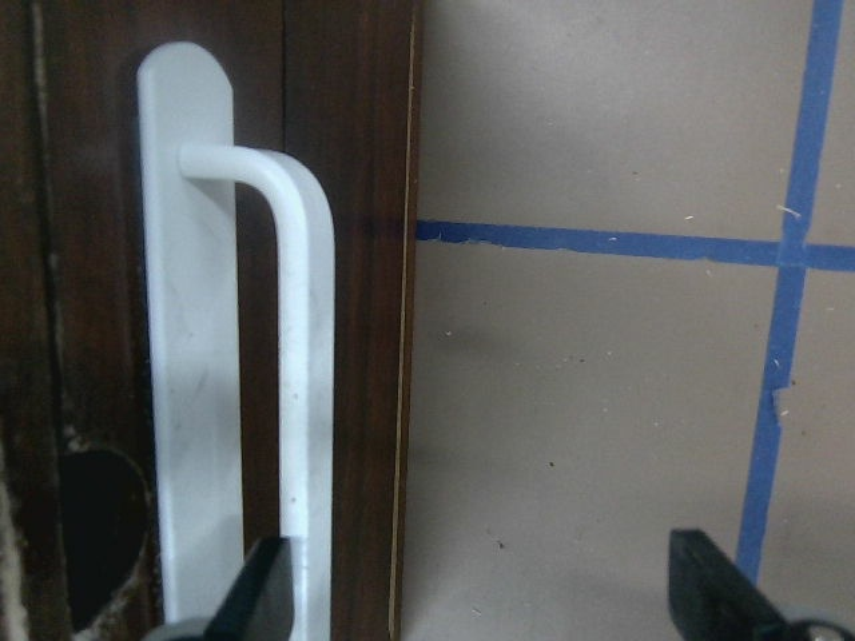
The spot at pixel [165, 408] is 170 mm above the work surface.
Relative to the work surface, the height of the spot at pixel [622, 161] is 0 mm.
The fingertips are 134 mm off the work surface.
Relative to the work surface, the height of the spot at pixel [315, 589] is 159 mm.
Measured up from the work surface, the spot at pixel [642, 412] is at 0 mm.
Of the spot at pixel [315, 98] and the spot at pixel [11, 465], the spot at pixel [11, 465] is higher.
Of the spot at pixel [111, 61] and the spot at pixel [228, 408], the spot at pixel [228, 408] is lower.
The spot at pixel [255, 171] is 163 mm above the work surface.
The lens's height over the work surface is 276 mm.
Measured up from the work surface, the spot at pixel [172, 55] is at 165 mm.
